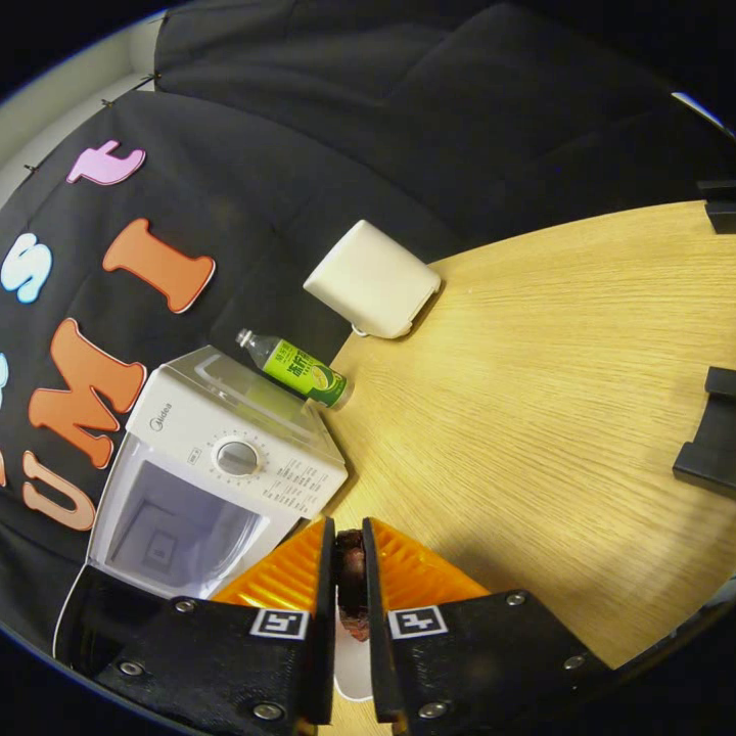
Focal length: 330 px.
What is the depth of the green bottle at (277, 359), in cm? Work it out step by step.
Physical size ≈ 18.8 cm
Opposite edges: (238, 336), (342, 397)
Size in the image = √((342 - 238)² + (397 - 336)²) = 121 px
Distance from the camera = focal length · physical size / size in the image = 330 · 18.8 / 121 = 51.3 cm
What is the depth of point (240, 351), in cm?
73.7
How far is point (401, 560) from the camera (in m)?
0.098
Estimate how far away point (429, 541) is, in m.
0.189
